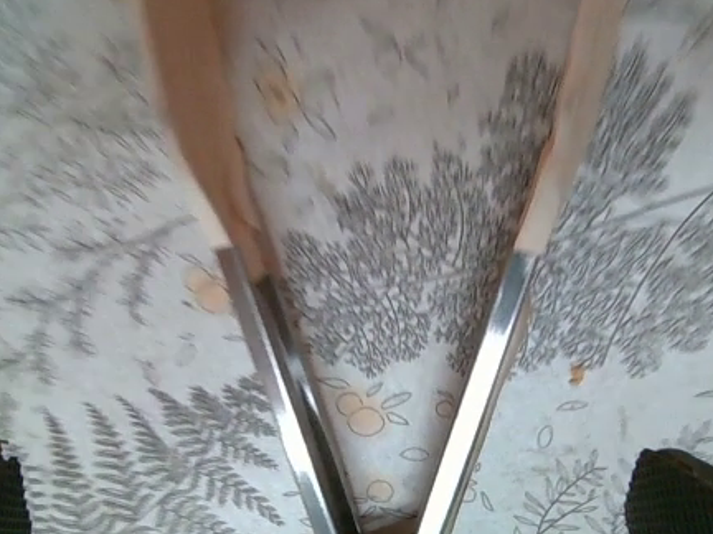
* **viewer distance to the spot at pixel x=154, y=315:** 19.9 cm
* **lens-to-spot at pixel x=509, y=468 distance:** 19.3 cm
* **the spot at pixel x=14, y=134 depth estimate:** 19.1 cm
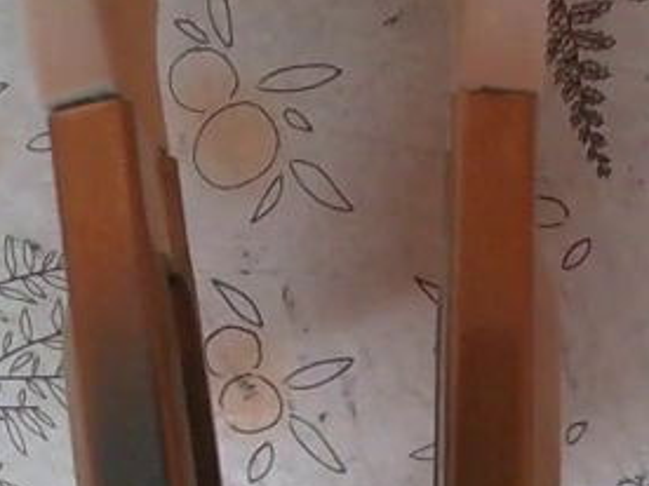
* **viewer distance to the spot at pixel x=238, y=280:** 13.0 cm
* **lens-to-spot at pixel x=424, y=15 distance:** 12.2 cm
* **the spot at pixel x=346, y=66 depth estimate:** 12.4 cm
